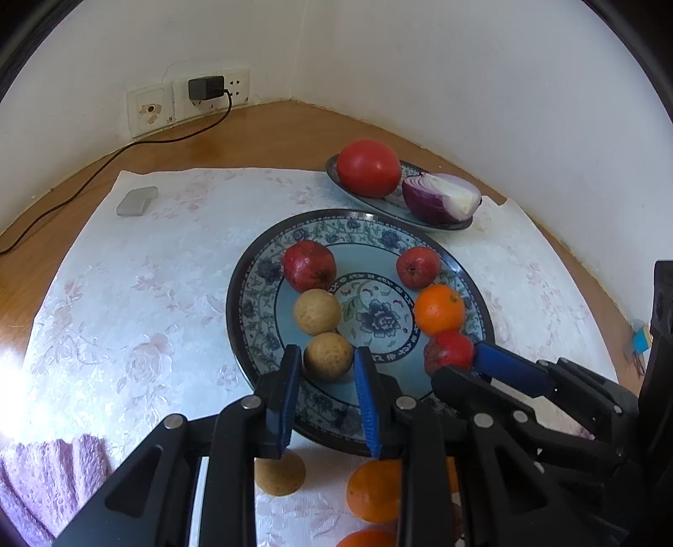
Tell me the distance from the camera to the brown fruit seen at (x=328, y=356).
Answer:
~0.119 m
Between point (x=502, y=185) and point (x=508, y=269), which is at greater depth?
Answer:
Point (x=502, y=185)
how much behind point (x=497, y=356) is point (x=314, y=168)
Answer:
~0.170 m
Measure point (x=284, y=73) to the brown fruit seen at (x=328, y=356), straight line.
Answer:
~0.652 m
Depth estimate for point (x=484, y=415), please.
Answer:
~0.065 m
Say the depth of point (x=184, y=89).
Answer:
~0.306 m
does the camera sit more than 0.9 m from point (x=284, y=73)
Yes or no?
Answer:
No
